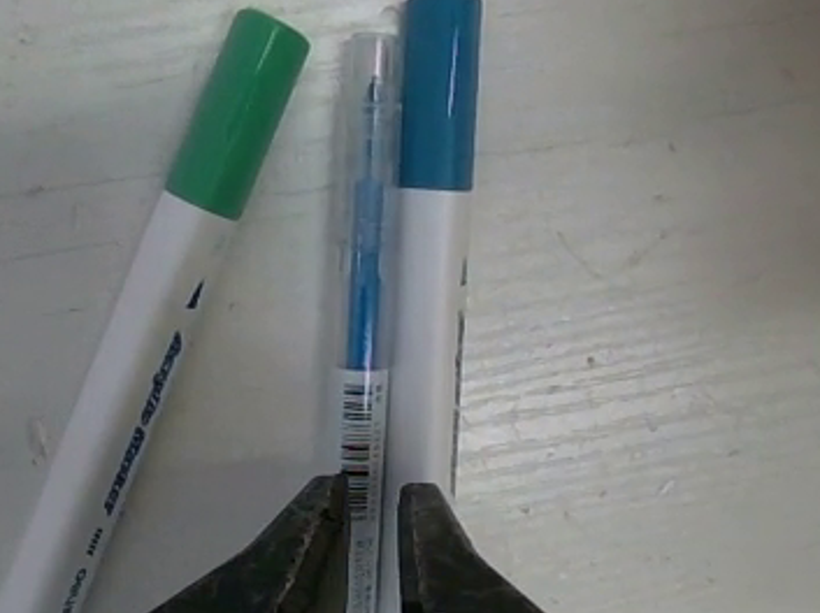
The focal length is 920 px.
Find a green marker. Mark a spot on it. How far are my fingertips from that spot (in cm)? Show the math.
Where the fingertips would meet: pixel (372, 501), depth ~ 14.9 cm
Green marker: pixel (245, 98), depth ~ 14.0 cm
Ahead = object depth - fingertip depth = 14.0 - 14.9 = -0.9 cm
Right of the fingertips ~ -1.9 cm
Down from the fingertips ~ -6.3 cm
Straight-line distance = sqrt(ahead**2 + right**2 + down**2) = sqrt((-0.9)**2 + (-1.9)**2 + (-6.3)**2) = 6.6 cm
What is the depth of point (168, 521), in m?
0.16
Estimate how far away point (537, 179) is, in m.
0.16
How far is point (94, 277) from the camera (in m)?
0.15
